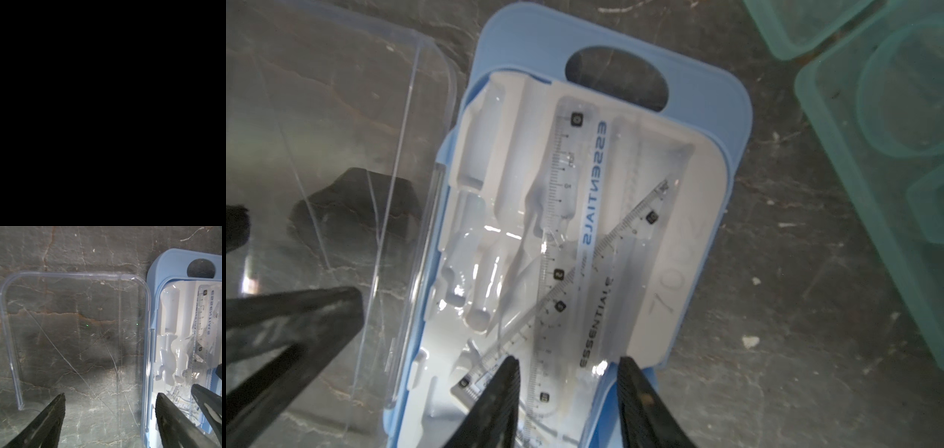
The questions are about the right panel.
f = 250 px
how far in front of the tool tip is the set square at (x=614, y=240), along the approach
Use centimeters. 1.7
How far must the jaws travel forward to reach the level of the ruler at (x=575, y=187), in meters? 0.022
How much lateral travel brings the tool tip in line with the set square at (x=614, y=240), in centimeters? right: 1.5
